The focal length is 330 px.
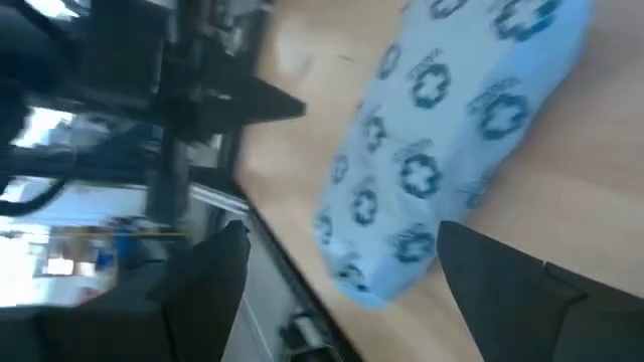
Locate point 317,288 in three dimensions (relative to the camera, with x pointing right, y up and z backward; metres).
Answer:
(-0.004, -0.109, -0.333)

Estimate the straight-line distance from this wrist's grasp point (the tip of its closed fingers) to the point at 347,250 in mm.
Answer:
106

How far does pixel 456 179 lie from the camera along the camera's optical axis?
0.161 m

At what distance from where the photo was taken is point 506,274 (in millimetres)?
75

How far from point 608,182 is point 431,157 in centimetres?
7.5

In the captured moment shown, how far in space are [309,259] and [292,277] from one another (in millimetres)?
36

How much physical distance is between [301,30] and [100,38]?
0.309 metres

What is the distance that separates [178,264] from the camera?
7.1 cm

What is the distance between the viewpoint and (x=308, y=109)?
0.385 metres

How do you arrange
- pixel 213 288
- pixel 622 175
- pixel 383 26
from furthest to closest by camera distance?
pixel 383 26, pixel 622 175, pixel 213 288

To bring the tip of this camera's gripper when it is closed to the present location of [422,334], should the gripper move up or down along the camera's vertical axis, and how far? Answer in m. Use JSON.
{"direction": "down", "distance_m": 0.084}

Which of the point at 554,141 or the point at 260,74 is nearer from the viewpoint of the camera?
the point at 554,141

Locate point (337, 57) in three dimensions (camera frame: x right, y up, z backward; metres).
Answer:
(0.017, 0.130, -0.341)

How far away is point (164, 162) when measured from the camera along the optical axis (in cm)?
19.9

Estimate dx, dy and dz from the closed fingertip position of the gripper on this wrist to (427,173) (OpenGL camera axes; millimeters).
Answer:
(42, 23, -53)

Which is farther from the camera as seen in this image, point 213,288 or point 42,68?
point 42,68

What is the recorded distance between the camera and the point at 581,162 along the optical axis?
0.149 metres

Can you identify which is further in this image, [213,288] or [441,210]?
[441,210]

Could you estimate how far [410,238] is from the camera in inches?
6.97

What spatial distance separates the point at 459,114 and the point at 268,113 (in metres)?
0.133

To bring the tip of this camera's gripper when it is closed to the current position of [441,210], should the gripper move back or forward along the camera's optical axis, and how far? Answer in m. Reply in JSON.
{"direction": "forward", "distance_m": 0.057}

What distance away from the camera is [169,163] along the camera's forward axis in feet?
0.657

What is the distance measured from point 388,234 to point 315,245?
0.557 feet

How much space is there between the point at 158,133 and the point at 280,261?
0.242 meters

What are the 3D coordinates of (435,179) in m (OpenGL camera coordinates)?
(0.056, 0.001, -0.160)

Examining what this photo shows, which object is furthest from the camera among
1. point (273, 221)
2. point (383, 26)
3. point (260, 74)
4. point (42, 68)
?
point (260, 74)

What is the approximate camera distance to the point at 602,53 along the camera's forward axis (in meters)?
0.146
